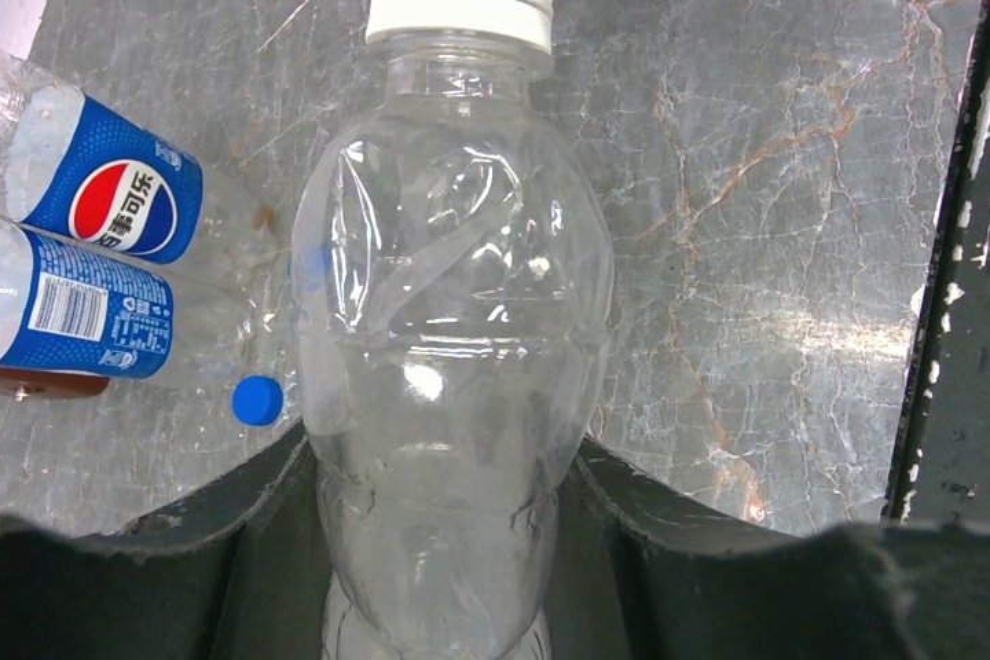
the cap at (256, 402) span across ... 3.0 cm.
